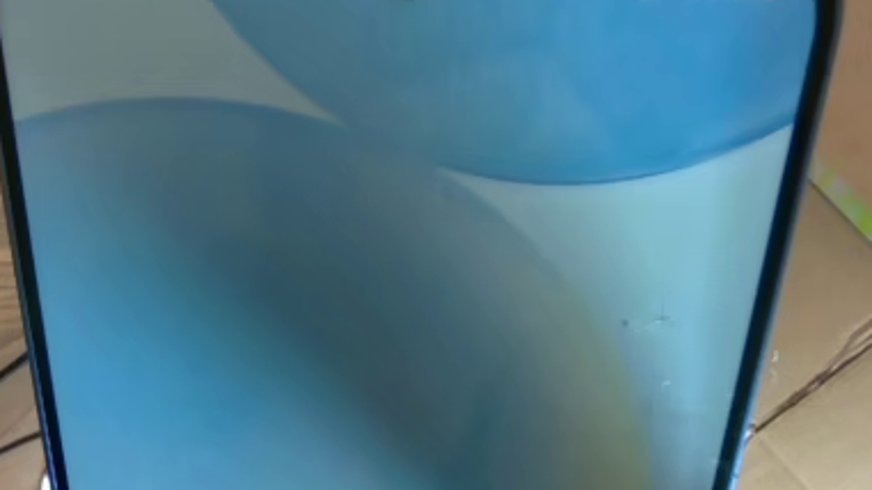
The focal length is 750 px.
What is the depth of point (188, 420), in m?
0.08
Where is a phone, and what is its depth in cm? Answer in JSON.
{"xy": [401, 159], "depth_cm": 6.8}
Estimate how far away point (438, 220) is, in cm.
7.0
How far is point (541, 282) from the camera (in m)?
0.07
